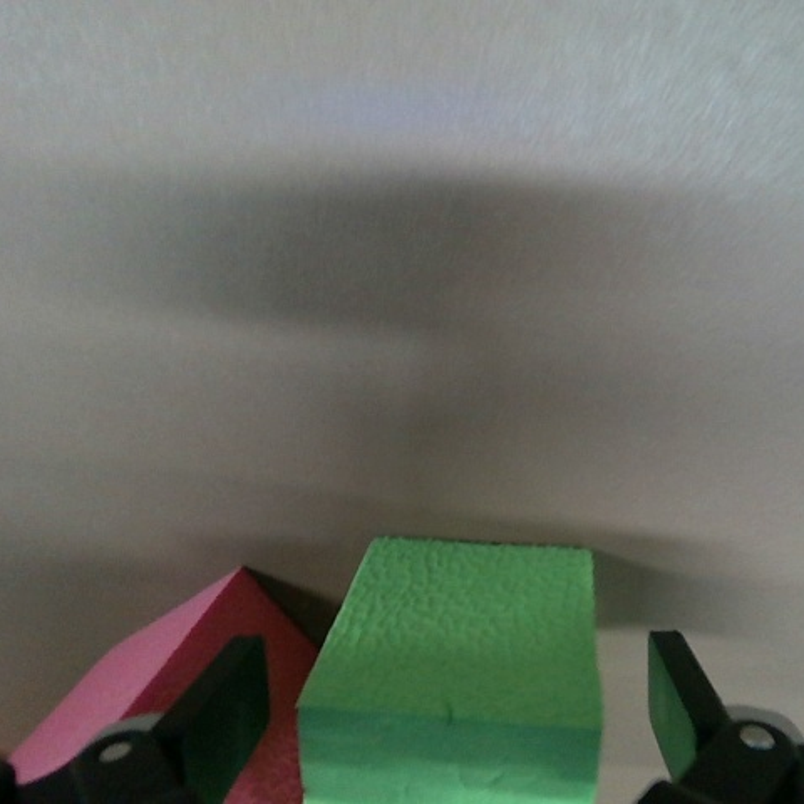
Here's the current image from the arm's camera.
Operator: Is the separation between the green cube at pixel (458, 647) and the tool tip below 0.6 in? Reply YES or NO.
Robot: NO
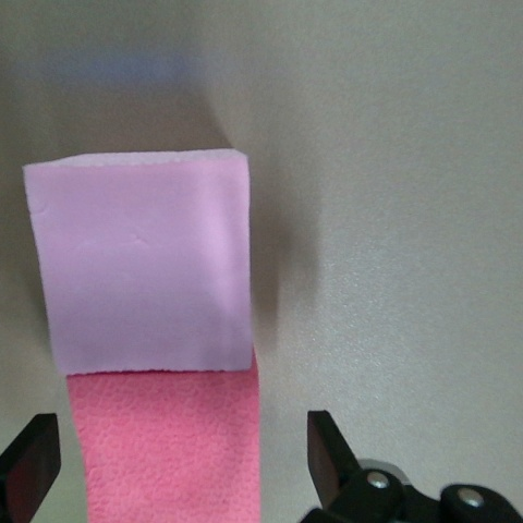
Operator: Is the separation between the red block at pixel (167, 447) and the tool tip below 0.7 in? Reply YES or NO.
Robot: NO
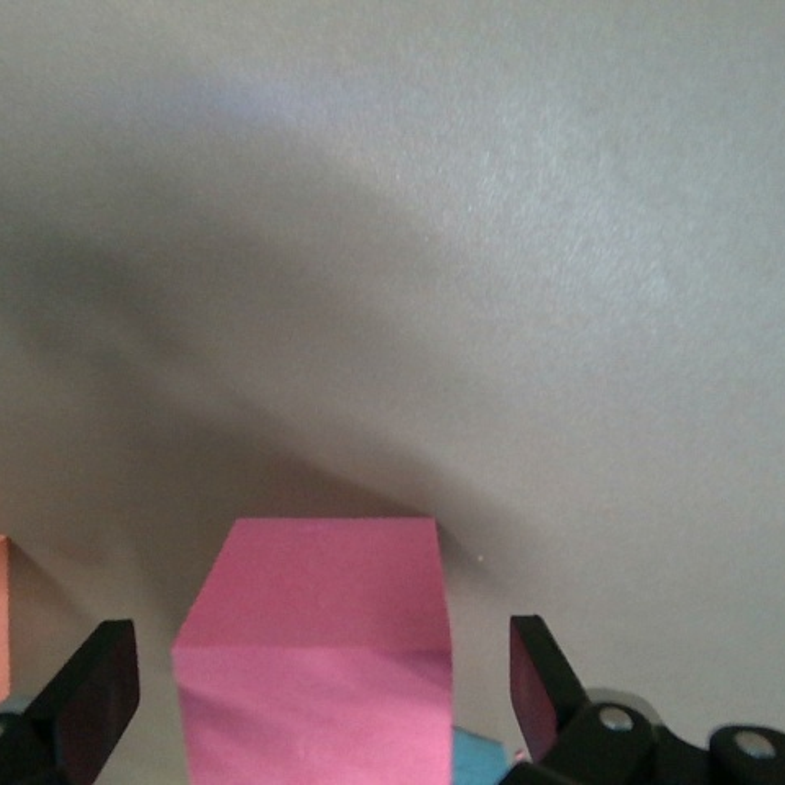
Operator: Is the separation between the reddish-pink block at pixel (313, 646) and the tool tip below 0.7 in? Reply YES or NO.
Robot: NO
